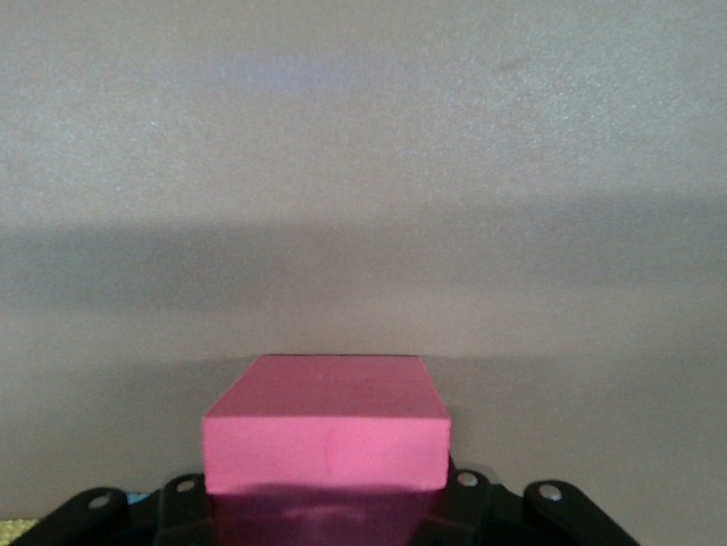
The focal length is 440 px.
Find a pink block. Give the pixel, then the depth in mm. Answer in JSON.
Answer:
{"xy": [327, 436], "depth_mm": 106}

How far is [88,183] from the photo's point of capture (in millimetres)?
153

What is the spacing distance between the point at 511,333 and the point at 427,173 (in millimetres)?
66

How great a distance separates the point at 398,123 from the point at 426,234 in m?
0.04

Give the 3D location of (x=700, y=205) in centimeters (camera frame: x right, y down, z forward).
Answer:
(11.6, -2.4, 15.2)

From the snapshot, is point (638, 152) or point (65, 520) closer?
point (65, 520)

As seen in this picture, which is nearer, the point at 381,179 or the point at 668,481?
the point at 381,179

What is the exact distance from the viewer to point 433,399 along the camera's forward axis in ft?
0.39

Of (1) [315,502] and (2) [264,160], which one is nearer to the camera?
(1) [315,502]

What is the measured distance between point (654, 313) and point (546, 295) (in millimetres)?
41

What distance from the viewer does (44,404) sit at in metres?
0.17

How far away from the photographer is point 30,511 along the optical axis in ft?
0.59

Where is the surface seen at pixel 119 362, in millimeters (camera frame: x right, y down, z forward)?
(-94, 33, 166)

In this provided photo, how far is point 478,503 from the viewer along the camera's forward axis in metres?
0.10

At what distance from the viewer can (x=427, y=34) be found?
0.464ft

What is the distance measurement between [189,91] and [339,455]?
12.4 centimetres

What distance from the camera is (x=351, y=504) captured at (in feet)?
0.36

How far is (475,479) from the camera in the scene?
113mm
